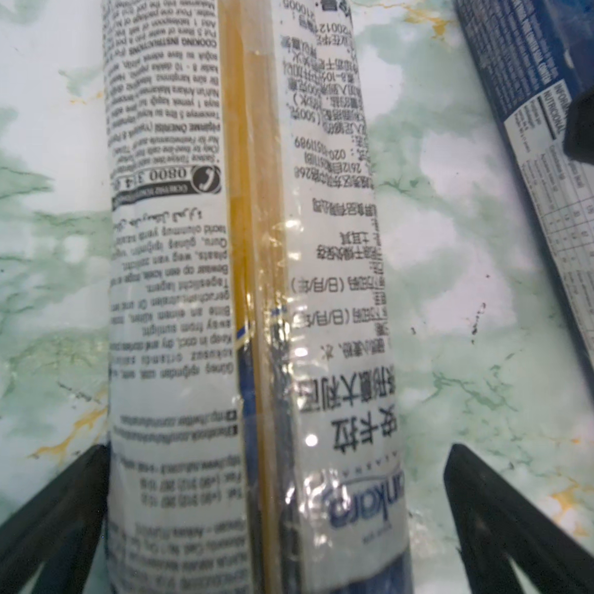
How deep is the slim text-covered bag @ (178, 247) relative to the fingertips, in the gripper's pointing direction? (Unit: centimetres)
Approx. 1.2 cm.
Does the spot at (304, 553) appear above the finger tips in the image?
No.
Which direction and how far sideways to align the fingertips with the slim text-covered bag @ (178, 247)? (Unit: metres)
About 0.022 m to the left.
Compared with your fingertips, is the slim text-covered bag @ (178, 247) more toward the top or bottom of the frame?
The slim text-covered bag @ (178, 247) is closer to the top edge than the fingertips.
